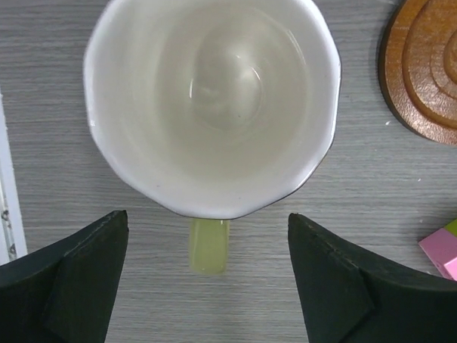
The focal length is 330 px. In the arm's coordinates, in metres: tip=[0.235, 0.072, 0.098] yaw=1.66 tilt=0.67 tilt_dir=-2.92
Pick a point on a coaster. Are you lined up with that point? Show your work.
Coaster: at (455, 53)
Spot straight below the gripper: (221, 177)
Gap right in the picture: about 0.142 m
Gap up in the picture: about 0.081 m
Picture right, in the arm's axes = (cos(yaw), sin(yaw)) = (cos(1.66), sin(1.66)) = (-0.089, 0.996)
Picture up, in the arm's axes = (-sin(yaw), cos(yaw)) = (-0.996, -0.089)
Move = gap right * picture right + gap up * picture up = 0.142 * (-0.089, 0.996) + 0.081 * (-0.996, -0.089) = (-0.093, 0.134) m
Target = tip + move = (0.235, 0.072) + (-0.093, 0.134) = (0.142, 0.206) m
Length of the move = sqrt((-0.093)^2 + 0.134^2) = 0.163 m
Lined up (within 0.02 m)? 0.163 >= 0.02, so no
